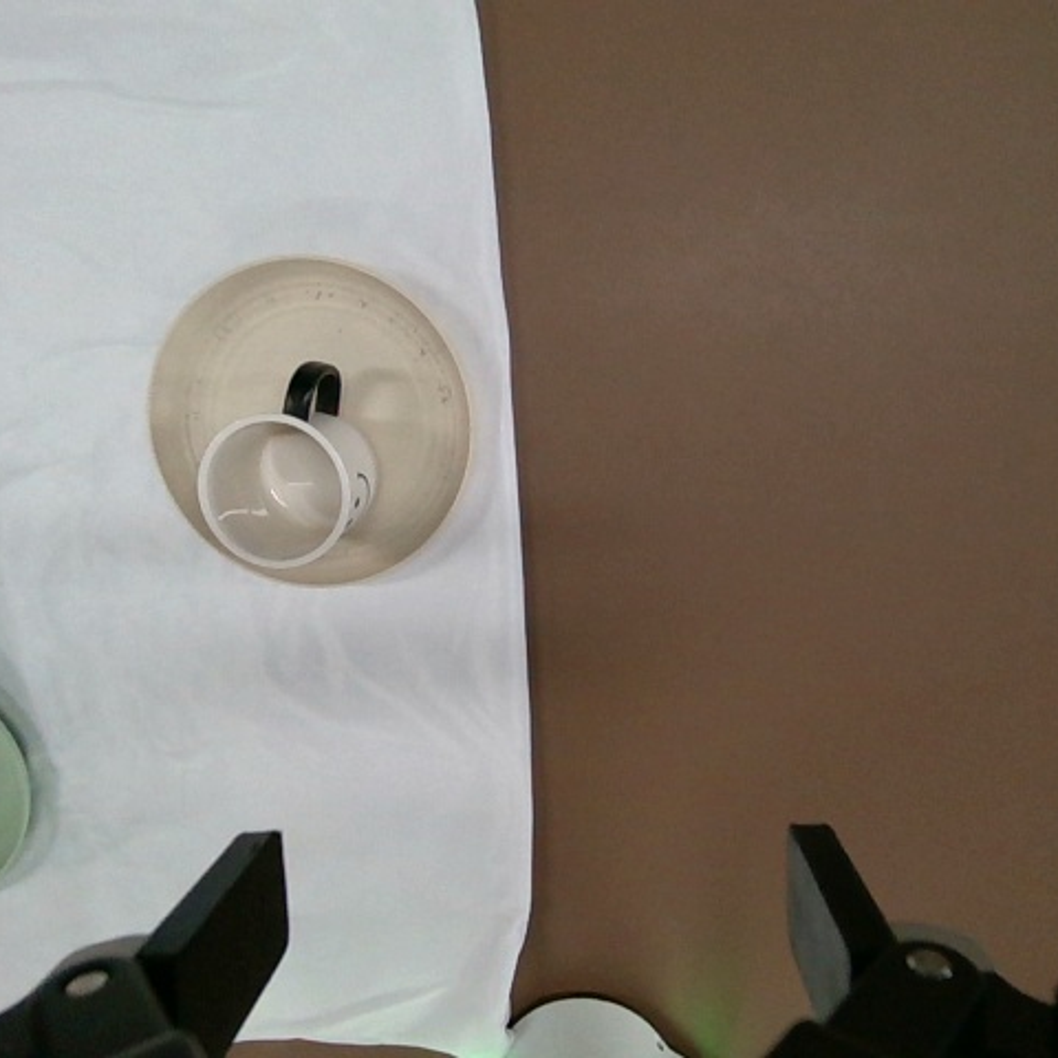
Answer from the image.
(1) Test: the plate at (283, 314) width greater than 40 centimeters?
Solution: no
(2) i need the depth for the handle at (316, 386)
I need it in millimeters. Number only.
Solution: 533
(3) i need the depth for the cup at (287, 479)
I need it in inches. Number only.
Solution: 23.9
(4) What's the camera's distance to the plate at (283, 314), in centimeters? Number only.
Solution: 58.4
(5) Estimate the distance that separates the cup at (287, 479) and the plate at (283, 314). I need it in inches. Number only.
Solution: 4.5
